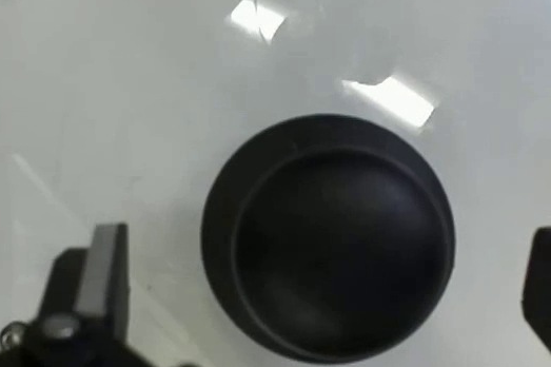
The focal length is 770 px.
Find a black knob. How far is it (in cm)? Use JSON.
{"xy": [328, 213], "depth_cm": 17.9}
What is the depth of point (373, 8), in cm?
22.3
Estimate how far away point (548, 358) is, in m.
0.22
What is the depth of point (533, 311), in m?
0.16
